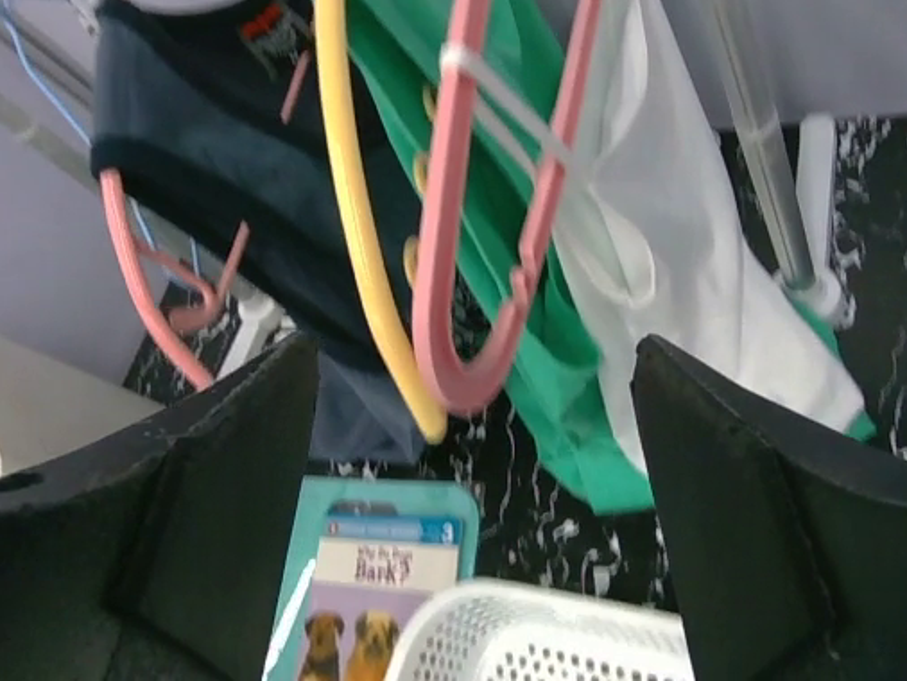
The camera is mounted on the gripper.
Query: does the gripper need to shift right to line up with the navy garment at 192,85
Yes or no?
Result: No
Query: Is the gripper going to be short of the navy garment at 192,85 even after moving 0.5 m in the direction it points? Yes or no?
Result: No
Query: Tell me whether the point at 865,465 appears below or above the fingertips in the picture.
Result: Below
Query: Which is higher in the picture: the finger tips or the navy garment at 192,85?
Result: The navy garment at 192,85
